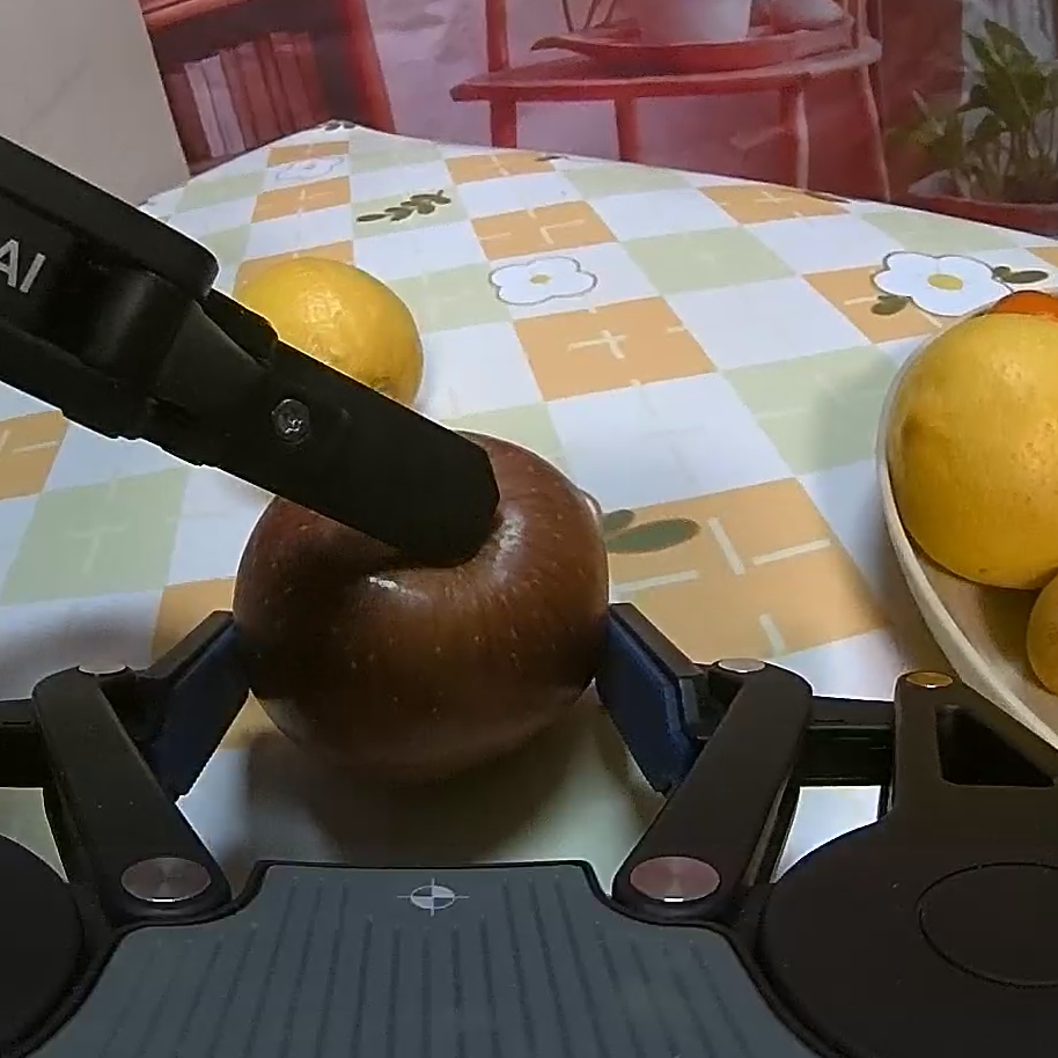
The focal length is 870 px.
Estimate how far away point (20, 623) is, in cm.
21.6
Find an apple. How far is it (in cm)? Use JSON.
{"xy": [424, 667], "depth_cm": 11.2}
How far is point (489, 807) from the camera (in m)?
0.150
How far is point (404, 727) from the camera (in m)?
0.114
